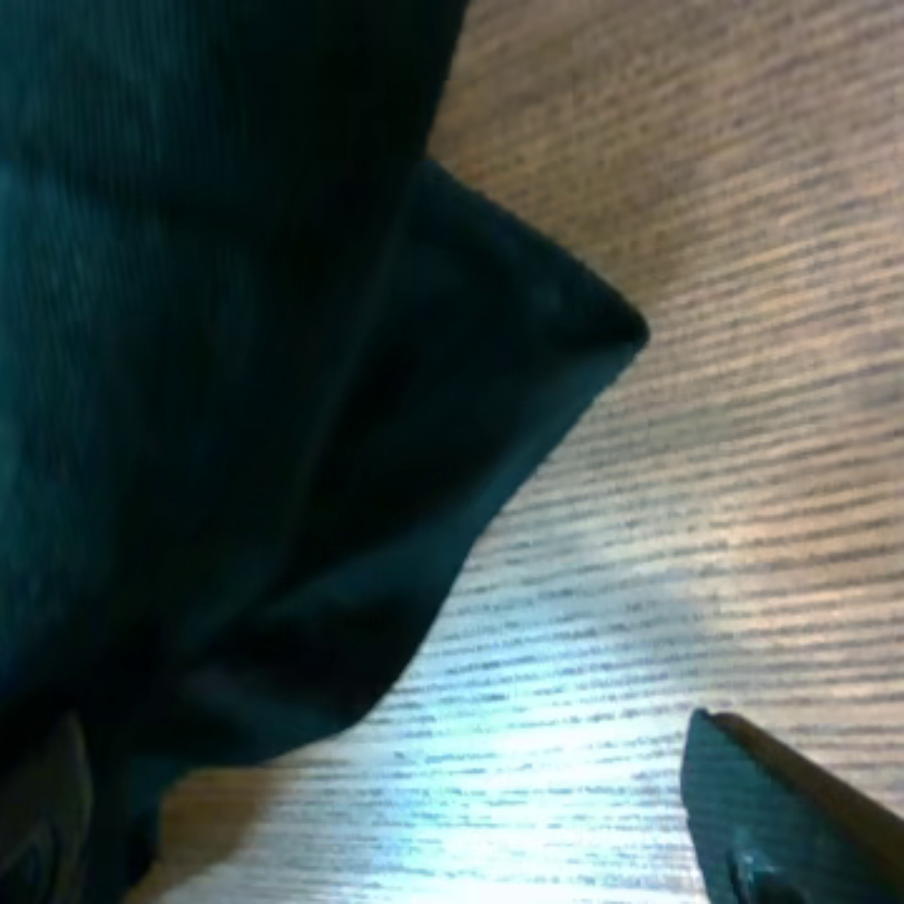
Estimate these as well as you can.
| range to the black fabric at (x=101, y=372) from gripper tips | 5cm. |
